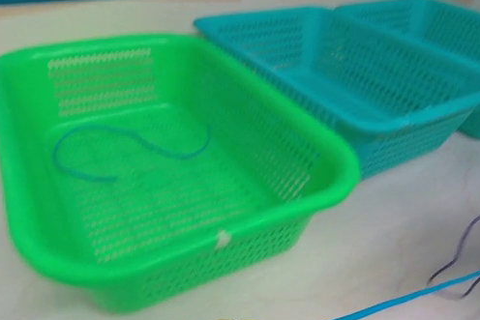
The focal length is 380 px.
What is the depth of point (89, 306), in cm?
30.0
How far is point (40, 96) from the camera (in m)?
0.453
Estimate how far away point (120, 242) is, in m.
0.347
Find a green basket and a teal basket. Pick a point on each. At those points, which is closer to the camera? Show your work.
Green basket: at (136, 238), depth ~ 35.2 cm
Teal basket: at (395, 97), depth ~ 55.6 cm
Compare the depths: 35.2 < 55.6
Answer: green basket
